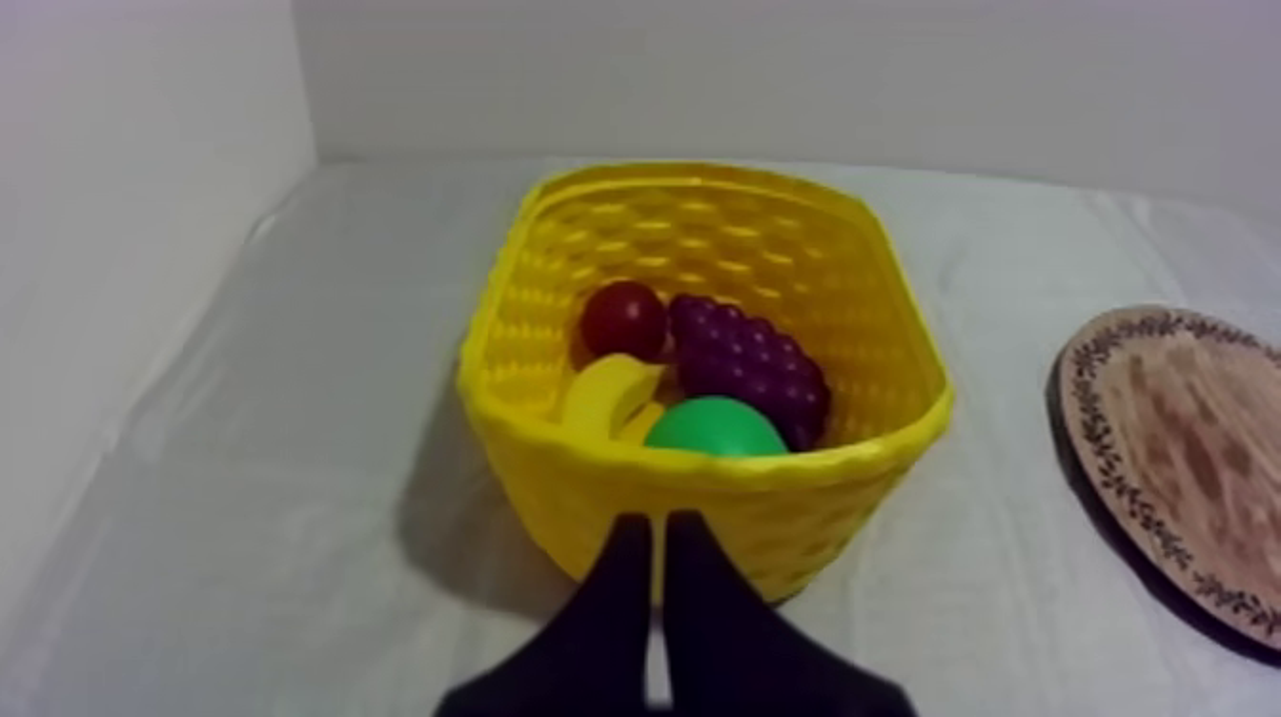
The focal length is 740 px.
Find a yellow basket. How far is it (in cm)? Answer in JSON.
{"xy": [553, 477], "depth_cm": 25.1}
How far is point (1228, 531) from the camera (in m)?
0.321
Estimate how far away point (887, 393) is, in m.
0.321
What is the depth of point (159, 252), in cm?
44.4
